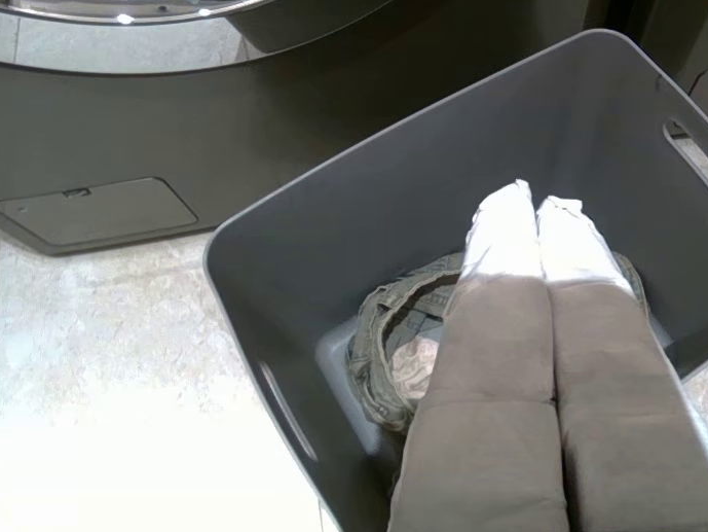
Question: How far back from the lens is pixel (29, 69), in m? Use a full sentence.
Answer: The z-distance from the camera to pixel (29, 69) is 0.527 metres.

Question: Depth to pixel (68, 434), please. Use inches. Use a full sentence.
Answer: Seen from the camera, pixel (68, 434) lies at a depth of 29.9 inches.

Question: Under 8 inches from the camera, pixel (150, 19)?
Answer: No

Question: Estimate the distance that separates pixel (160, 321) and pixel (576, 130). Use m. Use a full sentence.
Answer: From pixel (160, 321) to pixel (576, 130) it is 0.498 metres.

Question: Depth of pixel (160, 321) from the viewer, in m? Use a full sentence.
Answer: The estimated depth of pixel (160, 321) from the camera is 0.790 metres.

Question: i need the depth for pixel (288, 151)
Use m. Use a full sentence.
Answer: Pixel (288, 151) lies at roughly 0.680 metres from the camera.

